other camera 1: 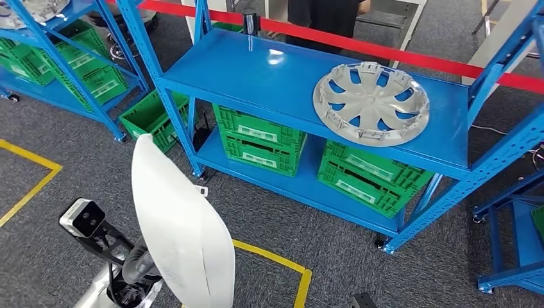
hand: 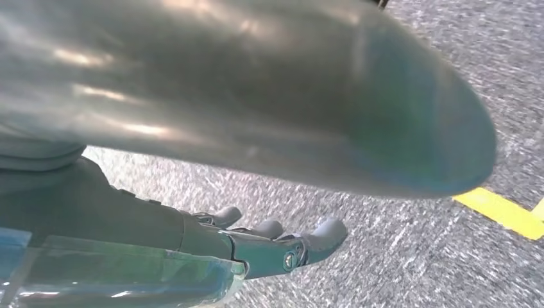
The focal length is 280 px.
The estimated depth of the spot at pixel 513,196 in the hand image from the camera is 30.9 cm.
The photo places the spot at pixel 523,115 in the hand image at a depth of 31.9 cm.
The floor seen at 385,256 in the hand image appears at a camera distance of 35.6 cm.
